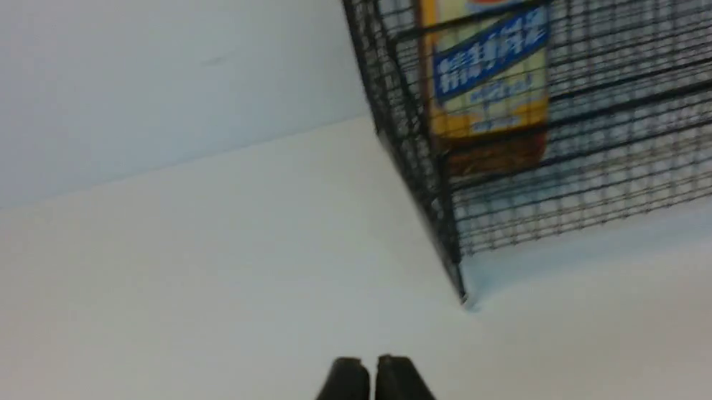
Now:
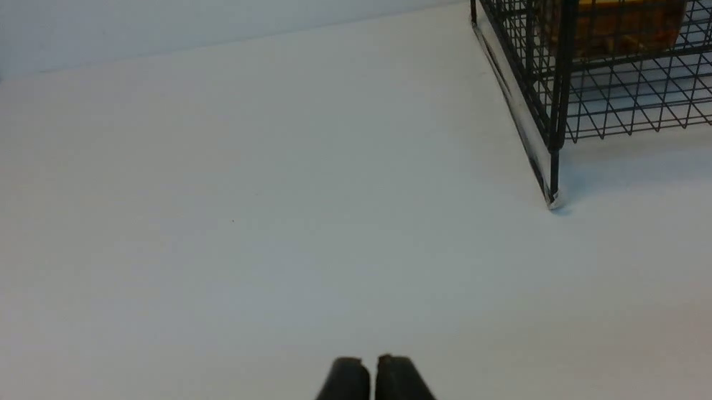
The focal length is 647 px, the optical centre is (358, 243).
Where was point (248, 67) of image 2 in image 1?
[180, 195]
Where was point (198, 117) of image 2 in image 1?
[136, 251]
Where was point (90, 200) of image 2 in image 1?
[40, 346]
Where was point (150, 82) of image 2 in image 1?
[89, 218]
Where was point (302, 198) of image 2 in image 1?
[236, 327]
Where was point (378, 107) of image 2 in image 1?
[299, 229]
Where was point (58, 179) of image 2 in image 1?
[8, 326]
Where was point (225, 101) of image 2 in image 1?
[160, 233]
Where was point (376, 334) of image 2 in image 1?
out of view
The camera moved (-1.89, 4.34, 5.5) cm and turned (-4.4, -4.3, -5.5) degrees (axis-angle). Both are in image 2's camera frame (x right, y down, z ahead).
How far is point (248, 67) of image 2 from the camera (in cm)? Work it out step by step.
Match in image 1: (180, 195)
Lens distortion: small
Without the rotation = (180, 195) rotated by (4.4, 4.3, 5.5) degrees = (237, 132)
Shift in y = 132 - 67 = 65 px
Pixels from centre = 132 - 243 = -111 px
Depth = (focal length * move down - pixels from centre * move ahead) / shift = (647 * 4.34 - (-111) * 5.5) / 65 = (2807.98 - (-610.5)) / 65 = 3418.48 / 65 = 52.6 cm
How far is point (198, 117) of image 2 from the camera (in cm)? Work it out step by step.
Match in image 1: (136, 251)
Lens distortion: small
Without the rotation = (136, 251) rotated by (4.4, 4.3, 5.5) degrees = (191, 183)
Shift in y = 183 - 117 = 66 px
Pixels from centre = 183 - 243 = -60 px
Depth = (focal length * move down - pixels from centre * move ahead) / shift = (647 * 4.34 - (-60) * 5.5) / 66 = (2807.98 - (-330)) / 66 = 3137.98 / 66 = 47.5 cm
